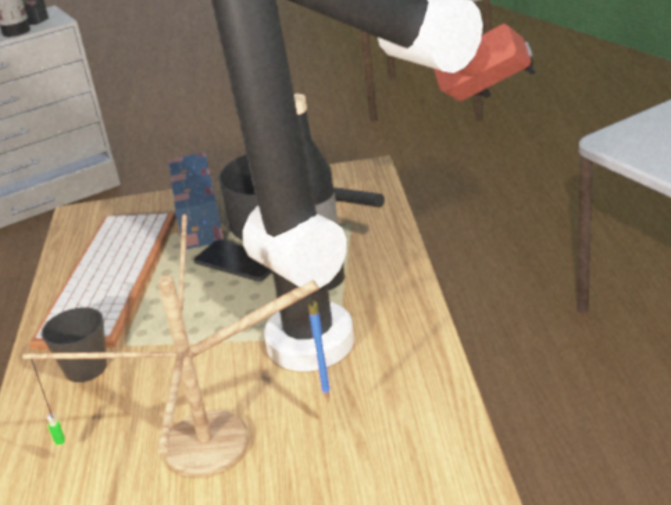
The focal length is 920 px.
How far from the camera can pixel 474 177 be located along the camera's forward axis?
2900mm

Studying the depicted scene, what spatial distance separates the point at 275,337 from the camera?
1.257 m

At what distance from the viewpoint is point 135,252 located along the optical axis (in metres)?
1.520

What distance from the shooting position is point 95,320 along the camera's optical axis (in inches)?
51.02

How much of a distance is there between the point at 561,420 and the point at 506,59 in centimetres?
98.3

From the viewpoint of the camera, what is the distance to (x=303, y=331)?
1.236 m

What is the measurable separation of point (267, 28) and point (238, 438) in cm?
49.1

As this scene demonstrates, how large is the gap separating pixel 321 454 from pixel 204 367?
24.4 centimetres

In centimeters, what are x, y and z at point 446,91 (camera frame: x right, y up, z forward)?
(15.8, 22.9, 130.3)

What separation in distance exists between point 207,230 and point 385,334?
0.400 m

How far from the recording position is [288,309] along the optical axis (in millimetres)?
1223

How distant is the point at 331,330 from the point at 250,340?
13.1 centimetres

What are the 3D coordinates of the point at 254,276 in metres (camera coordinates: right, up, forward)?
(-0.126, -0.037, 1.437)

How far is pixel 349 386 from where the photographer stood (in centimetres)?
121.1

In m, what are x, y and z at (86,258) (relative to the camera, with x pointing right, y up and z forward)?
(-0.412, -0.009, 1.526)

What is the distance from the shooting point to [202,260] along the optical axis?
1491 mm

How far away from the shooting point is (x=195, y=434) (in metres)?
1.146
